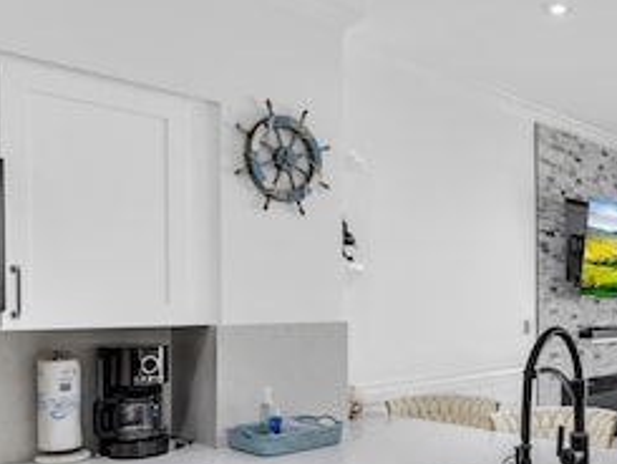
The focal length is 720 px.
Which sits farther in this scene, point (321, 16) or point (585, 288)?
point (585, 288)

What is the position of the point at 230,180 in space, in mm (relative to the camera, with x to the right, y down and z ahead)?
(-236, -164, 2647)

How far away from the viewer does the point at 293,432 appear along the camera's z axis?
2448 mm

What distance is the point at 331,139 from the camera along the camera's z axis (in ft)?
9.58

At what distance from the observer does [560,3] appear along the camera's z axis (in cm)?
277

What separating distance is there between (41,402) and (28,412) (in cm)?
12

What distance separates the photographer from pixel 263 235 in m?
2.71

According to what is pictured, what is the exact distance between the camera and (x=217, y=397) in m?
2.56

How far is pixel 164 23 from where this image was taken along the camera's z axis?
8.37ft

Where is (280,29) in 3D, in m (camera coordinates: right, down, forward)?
(-0.07, -0.72, 2.83)

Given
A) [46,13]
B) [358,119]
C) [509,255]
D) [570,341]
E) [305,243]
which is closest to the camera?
[570,341]

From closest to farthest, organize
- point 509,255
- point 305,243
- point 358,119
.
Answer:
point 305,243 < point 358,119 < point 509,255

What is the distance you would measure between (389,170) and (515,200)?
1.03 metres

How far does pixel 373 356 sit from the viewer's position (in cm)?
341

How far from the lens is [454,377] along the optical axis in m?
3.77

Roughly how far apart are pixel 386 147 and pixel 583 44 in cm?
103

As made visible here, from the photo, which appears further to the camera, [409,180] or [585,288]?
[585,288]

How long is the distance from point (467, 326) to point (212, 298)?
68.4 inches

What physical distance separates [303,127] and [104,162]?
723 mm

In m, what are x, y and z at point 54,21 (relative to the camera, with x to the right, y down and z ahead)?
(-0.66, -0.57, 2.35)

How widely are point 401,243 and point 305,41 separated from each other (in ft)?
3.68

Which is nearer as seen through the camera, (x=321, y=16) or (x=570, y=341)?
(x=570, y=341)

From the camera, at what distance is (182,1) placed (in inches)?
102
